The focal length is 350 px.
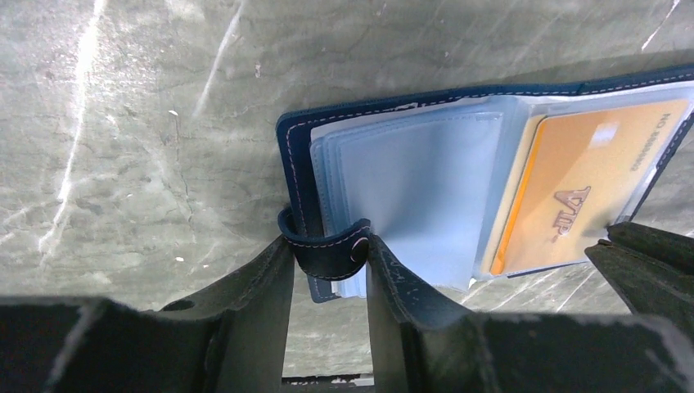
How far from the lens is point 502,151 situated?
12.8 centimetres

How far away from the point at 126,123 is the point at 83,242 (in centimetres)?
5.9

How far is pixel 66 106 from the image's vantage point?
10.1 cm

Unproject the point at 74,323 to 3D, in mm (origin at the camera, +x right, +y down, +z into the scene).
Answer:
(-25, 12, 33)

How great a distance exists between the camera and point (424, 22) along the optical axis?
0.102m

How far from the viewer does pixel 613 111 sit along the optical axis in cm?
12.4

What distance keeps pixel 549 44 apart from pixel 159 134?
0.128 meters

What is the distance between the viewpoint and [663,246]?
0.139 m

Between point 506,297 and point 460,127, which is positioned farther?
point 506,297

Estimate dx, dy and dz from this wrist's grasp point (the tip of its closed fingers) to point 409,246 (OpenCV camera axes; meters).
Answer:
(0.033, 0.003, 0.001)

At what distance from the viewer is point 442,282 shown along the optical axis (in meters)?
0.169

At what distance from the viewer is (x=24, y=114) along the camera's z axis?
0.101 metres

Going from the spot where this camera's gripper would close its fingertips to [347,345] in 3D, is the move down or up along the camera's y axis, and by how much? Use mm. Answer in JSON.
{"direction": "down", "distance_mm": 75}

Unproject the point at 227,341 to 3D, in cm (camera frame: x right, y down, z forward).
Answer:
(-2.1, 2.5, 6.2)

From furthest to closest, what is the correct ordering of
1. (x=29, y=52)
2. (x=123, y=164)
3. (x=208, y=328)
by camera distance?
(x=123, y=164), (x=29, y=52), (x=208, y=328)

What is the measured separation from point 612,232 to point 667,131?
0.157 ft

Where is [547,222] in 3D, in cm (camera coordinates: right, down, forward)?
(8.8, 1.0, 15.3)

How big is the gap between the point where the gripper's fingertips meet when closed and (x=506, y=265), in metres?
0.085

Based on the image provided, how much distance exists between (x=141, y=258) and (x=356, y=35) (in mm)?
121

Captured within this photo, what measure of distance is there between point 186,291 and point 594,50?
0.188m

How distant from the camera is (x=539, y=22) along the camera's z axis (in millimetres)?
108

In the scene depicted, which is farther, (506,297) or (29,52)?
(506,297)

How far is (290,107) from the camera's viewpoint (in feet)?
0.370

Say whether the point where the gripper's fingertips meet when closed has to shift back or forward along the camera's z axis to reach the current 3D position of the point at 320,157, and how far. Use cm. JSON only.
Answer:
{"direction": "back", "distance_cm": 2.9}

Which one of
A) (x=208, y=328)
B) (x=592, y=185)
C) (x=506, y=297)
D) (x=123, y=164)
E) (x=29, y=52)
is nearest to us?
(x=208, y=328)
